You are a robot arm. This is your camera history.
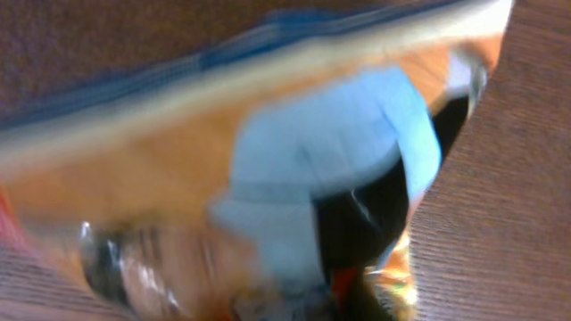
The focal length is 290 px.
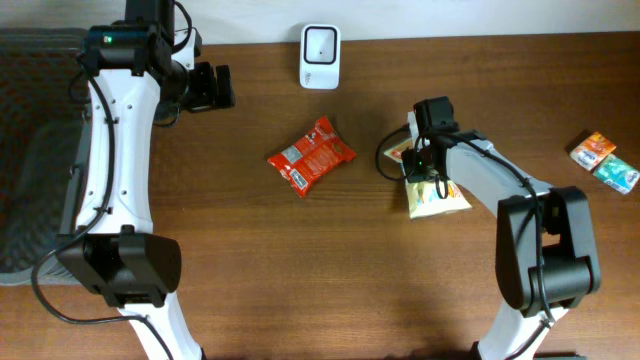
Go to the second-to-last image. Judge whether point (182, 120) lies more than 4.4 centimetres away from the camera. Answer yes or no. yes
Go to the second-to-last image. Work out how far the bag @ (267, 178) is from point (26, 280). 9.4 centimetres
